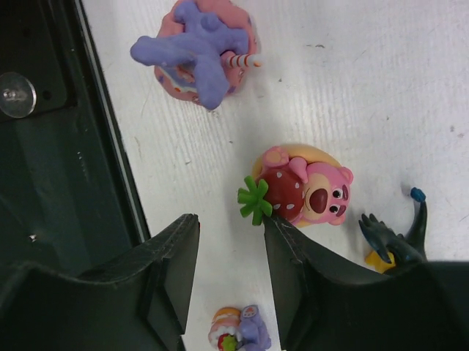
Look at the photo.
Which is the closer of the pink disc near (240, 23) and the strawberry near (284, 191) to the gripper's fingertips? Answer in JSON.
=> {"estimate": "strawberry"}
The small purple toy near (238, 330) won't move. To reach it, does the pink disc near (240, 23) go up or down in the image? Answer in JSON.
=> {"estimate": "down"}
